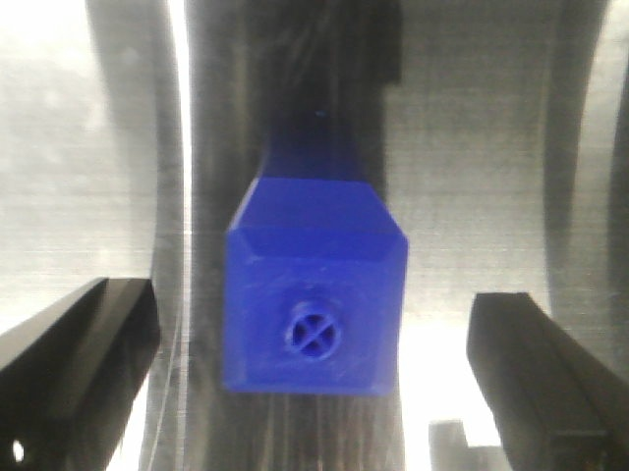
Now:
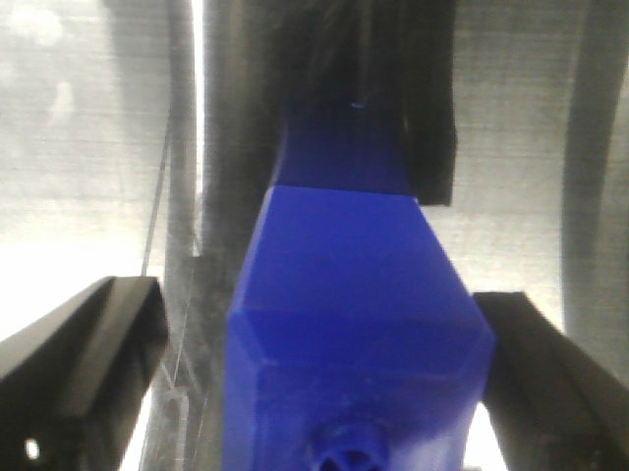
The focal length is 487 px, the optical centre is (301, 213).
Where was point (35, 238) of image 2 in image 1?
[62, 234]
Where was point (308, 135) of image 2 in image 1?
[284, 140]
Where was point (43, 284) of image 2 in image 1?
[67, 274]
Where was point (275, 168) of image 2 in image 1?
[259, 167]
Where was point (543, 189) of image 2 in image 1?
[470, 176]
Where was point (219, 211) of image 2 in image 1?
[214, 205]
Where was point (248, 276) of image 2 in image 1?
[239, 222]
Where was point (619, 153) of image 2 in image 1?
[525, 145]
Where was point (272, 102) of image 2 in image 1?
[255, 114]
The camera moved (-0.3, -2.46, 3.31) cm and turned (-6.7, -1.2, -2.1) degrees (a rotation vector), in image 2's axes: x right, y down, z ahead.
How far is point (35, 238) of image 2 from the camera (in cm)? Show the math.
Match in image 1: (62, 234)
Lens distortion: small
Corrected for the turn = (62, 234) rotated by (6.7, 1.2, 2.1) degrees = (74, 169)
Shift in y = 169 − 238 = -69 px
Pixels from centre = 169 − 213 = -44 px
Depth = (focal length × move down − pixels from centre × move ahead) ÷ shift = (487 × (-2.46) − (-44) × 3.31) ÷ (-69) = (-1198.02 − (-145.64)) ÷ (-69) = -1052.38 ÷ (-69) = 15.3 cm
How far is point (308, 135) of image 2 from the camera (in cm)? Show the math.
Match in image 1: (284, 140)
Lens distortion: small
Corrected for the turn = (284, 140) rotated by (6.7, 1.2, 2.1) degrees = (298, 80)
Shift in y = 80 − 135 = -55 px
Pixels from centre = 80 − 213 = -133 px
Depth = (focal length × move down − pixels from centre × move ahead) ÷ shift = (487 × (-2.46) − (-133) × 3.31) ÷ (-55) = (-1198.02 − (-440.23)) ÷ (-55) = -757.79 ÷ (-55) = 13.8 cm
